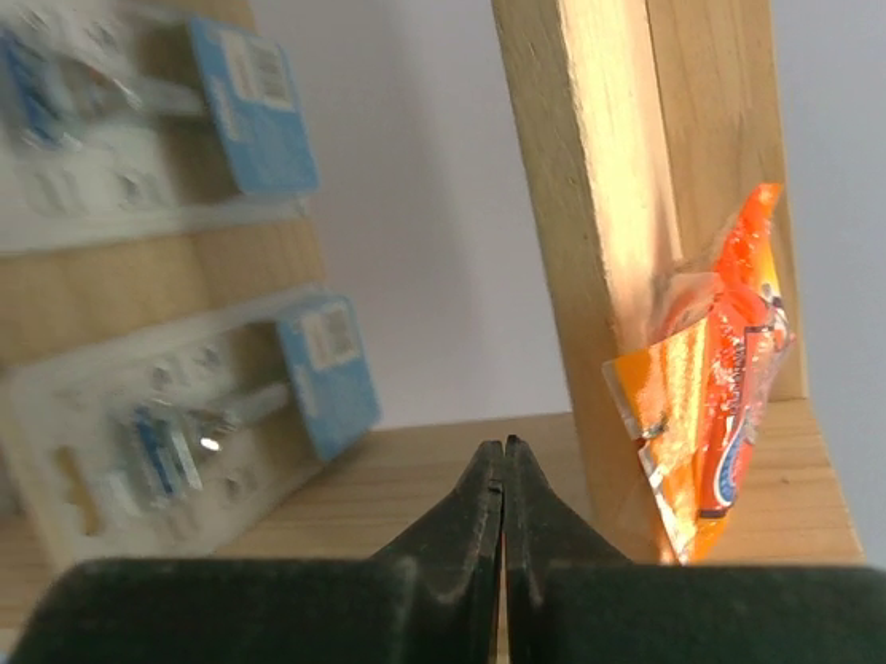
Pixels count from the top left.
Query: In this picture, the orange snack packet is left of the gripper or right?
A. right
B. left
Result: A
